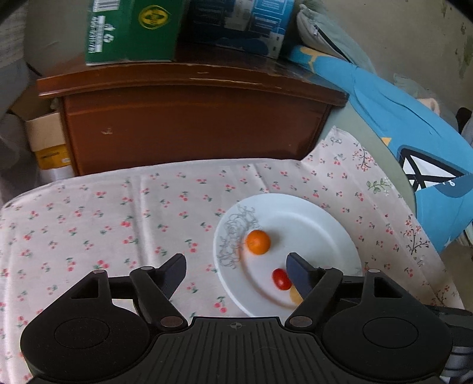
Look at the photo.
need width of the orange located at [258, 242]
Measure in mm. No need to be exact.

30

Say the depth of the orange located at [258, 242]. Measure in mm. No need to be exact.

256

